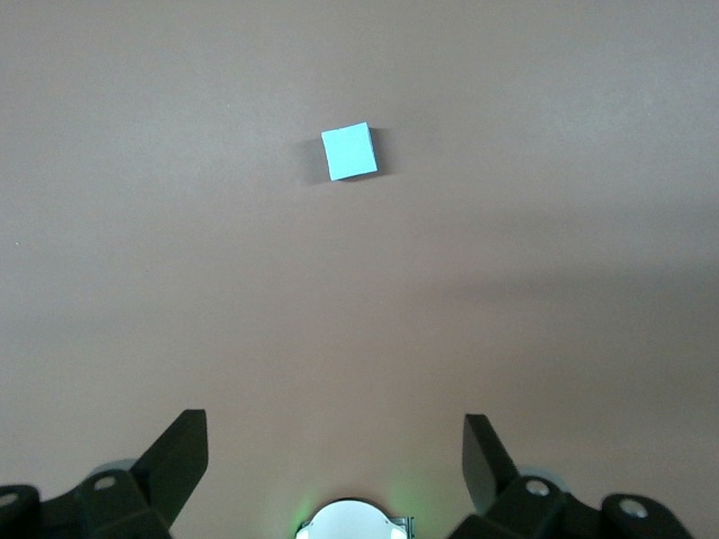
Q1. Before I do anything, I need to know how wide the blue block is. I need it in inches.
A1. About 2.3 inches across.

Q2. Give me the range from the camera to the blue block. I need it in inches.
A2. Maybe 21.2 inches.

